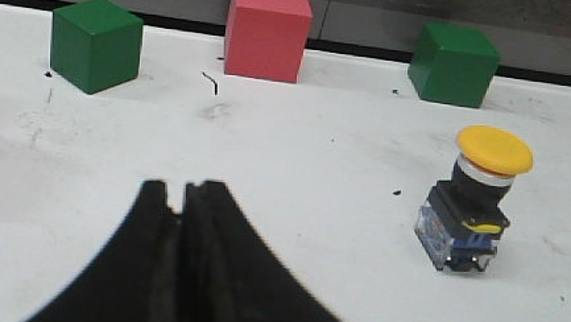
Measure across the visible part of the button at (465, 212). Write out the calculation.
Actual span ≈ 8.3 cm
Endpoints: (439, 270), (505, 130)
Span in the image = √((505 - 439)² + (270 - 130)²) = 155 px
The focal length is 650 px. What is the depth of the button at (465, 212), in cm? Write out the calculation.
Distance = focal length · actual span / span in the image = 650 · 8.3 / 155 = 34.8 cm
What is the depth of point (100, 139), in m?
0.416
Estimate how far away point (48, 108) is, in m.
0.438
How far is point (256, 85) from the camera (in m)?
0.507
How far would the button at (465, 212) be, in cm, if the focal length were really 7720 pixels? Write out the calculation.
Distance = focal length · actual span / span in the image = 7720 · 8.3 / 155 = 413.4 cm
